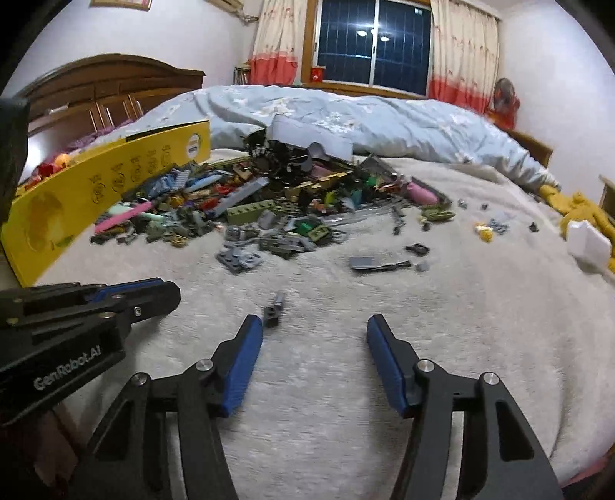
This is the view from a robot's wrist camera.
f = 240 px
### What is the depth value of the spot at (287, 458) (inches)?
2.6 in from the camera.

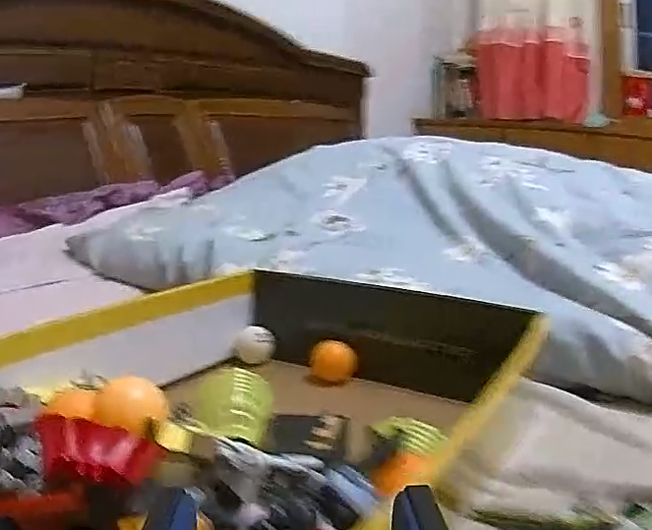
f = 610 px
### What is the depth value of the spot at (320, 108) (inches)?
74.2 in from the camera.

